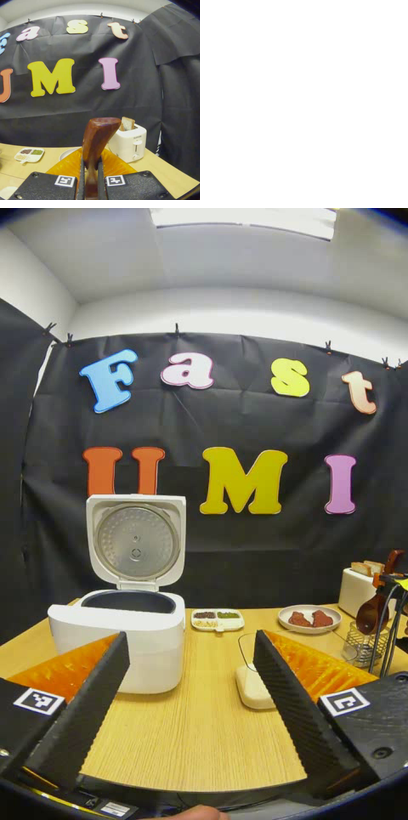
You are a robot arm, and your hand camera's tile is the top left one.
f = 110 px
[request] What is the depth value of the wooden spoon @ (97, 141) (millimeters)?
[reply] 86 millimeters
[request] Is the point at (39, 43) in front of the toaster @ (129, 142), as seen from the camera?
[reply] Nope
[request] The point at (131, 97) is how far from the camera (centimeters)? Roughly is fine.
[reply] 83 centimeters
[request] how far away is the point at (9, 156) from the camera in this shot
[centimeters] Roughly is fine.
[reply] 31 centimeters
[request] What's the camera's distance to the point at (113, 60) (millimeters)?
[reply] 803 millimeters
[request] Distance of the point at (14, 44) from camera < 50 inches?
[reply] Yep
